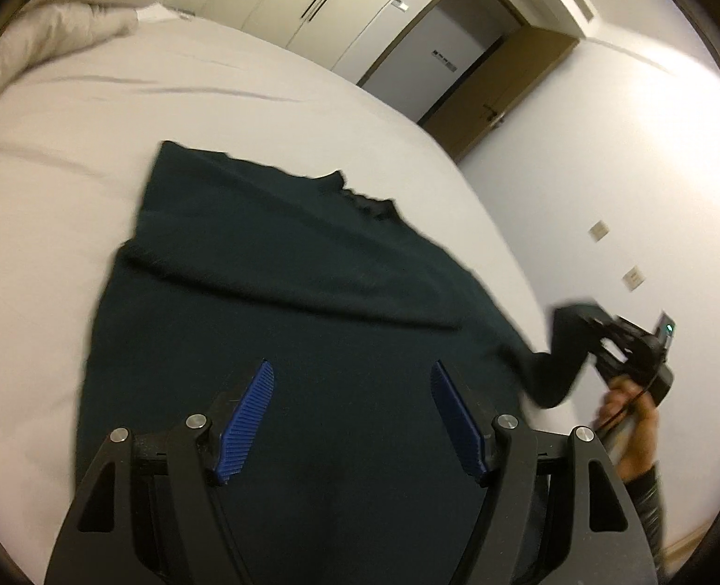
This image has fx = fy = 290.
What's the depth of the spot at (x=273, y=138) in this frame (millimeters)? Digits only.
353
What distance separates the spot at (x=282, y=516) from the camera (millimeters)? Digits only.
115
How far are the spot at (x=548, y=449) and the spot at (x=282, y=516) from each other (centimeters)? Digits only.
13.2
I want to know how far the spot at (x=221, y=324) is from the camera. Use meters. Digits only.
0.162
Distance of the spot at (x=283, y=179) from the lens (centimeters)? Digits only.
28.8
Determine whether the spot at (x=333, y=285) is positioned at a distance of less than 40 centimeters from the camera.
Yes
